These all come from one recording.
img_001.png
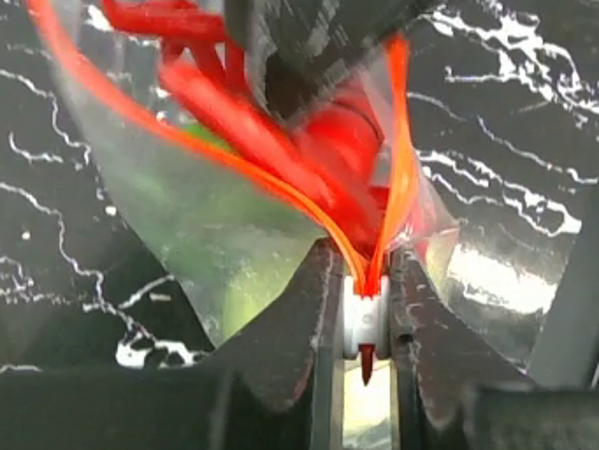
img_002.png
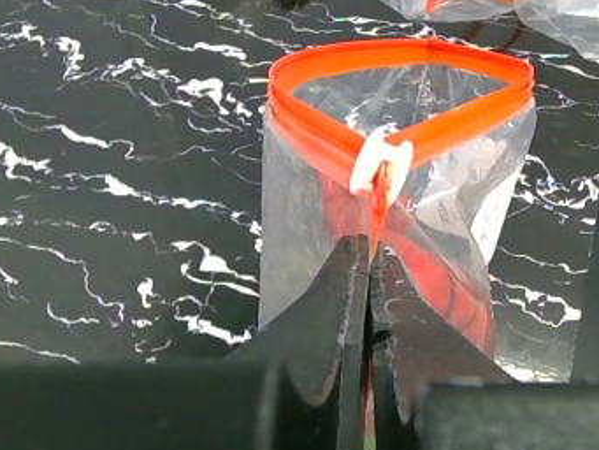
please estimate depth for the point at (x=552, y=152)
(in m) 0.545 m
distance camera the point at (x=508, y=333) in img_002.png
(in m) 0.452 m
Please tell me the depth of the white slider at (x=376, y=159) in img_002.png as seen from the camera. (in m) 0.147 m
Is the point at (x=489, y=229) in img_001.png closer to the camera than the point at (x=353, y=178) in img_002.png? no
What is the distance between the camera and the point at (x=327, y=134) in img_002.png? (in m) 0.166 m
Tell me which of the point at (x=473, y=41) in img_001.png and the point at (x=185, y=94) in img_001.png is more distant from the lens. the point at (x=473, y=41) in img_001.png
